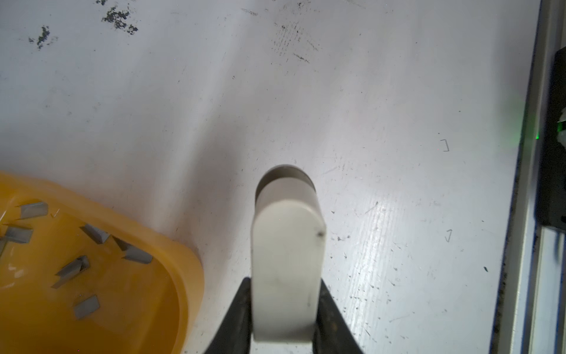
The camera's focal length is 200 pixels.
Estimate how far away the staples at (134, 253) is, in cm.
20.0
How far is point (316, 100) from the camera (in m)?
0.227
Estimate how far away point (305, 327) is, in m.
0.070
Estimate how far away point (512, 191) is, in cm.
21.1
